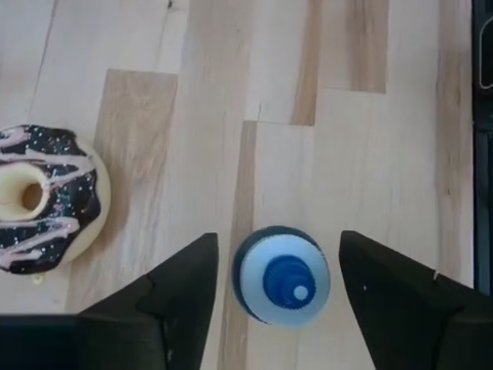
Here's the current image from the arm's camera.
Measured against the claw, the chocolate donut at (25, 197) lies left.
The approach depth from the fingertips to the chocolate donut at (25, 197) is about 2.6 inches.
